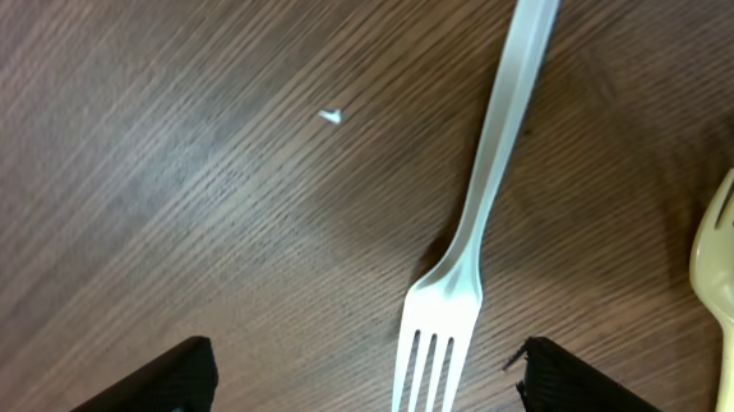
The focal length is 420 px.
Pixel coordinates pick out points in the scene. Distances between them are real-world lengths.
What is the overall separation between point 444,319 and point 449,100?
7.8cm

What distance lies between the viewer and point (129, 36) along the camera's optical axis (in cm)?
13.2

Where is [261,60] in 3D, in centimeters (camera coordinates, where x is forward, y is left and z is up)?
(13.0, 3.3, 4.6)

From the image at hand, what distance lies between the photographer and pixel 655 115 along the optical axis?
0.402ft

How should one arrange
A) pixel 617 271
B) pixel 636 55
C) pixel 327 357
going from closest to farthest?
1. pixel 636 55
2. pixel 617 271
3. pixel 327 357

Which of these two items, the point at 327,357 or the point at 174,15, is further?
the point at 327,357

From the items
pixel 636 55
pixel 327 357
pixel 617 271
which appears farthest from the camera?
pixel 327 357

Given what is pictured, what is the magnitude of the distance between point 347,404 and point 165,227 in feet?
0.337

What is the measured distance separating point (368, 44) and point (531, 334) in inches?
4.61

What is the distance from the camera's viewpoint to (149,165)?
14.6 centimetres

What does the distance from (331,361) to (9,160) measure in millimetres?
142

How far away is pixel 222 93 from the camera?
135 mm

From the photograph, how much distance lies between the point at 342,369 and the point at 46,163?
0.444 ft

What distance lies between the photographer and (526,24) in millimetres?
118

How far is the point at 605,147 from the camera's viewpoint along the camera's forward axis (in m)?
0.127

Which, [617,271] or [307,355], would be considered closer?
[617,271]

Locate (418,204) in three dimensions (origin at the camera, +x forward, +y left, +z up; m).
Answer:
(0.140, -0.017, 0.000)

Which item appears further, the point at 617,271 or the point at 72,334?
the point at 72,334

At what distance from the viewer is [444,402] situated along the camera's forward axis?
0.166 metres

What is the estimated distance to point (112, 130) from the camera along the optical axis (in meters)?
0.143

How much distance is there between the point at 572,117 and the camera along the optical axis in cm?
12.6

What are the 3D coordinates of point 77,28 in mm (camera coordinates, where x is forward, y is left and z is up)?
(133, 93, 57)

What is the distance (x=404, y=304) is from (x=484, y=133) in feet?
0.223
